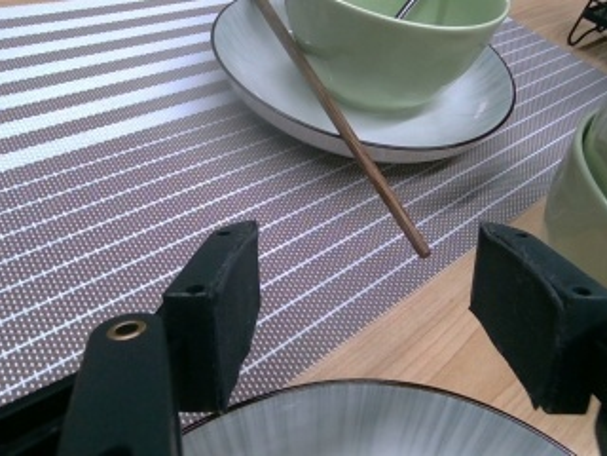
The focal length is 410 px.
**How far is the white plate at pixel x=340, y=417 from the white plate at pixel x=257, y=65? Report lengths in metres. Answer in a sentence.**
From the white plate at pixel x=340, y=417 to the white plate at pixel x=257, y=65 it is 0.214 meters.

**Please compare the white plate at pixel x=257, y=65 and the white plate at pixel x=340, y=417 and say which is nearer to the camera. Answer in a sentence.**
Of the two, the white plate at pixel x=257, y=65 and the white plate at pixel x=340, y=417, the one nearest the camera is the white plate at pixel x=340, y=417.

